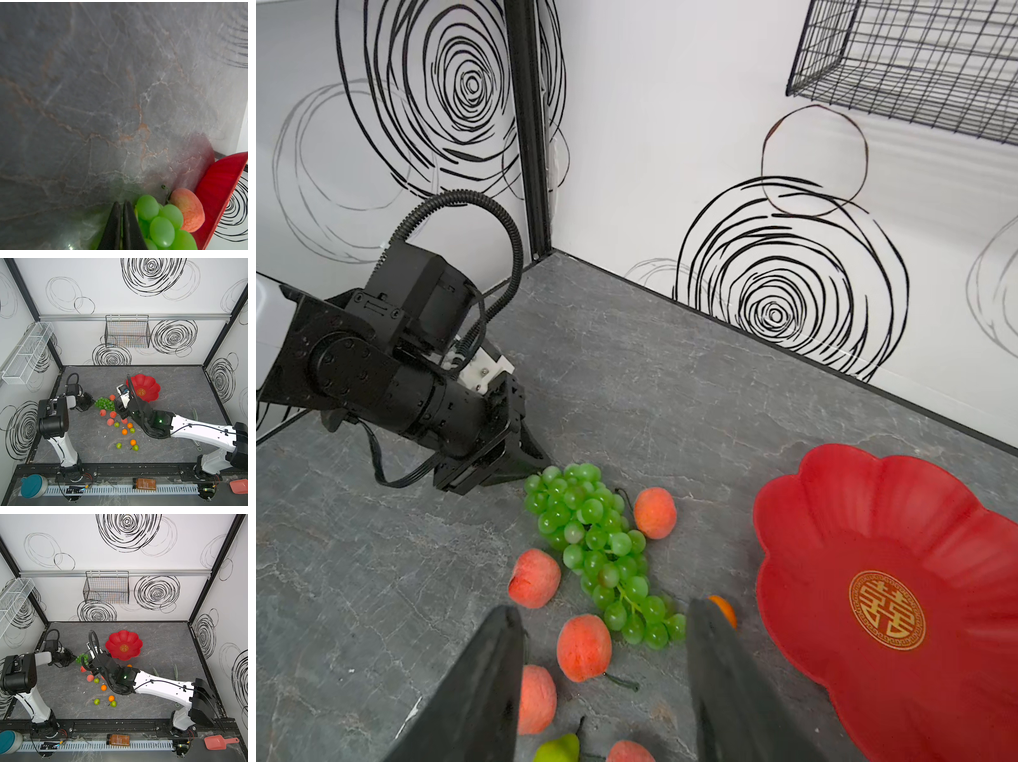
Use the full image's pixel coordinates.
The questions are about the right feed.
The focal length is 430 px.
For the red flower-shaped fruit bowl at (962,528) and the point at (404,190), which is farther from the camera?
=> That's the point at (404,190).
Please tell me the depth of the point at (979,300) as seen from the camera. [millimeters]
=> Close to 506 millimeters.
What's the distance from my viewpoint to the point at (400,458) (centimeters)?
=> 44.2 centimeters or so.
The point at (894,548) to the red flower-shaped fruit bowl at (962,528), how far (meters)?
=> Close to 0.059 meters.
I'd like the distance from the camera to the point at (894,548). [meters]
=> Depth: 0.427 meters.
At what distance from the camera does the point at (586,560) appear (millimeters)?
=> The point at (586,560) sits about 363 millimeters away.
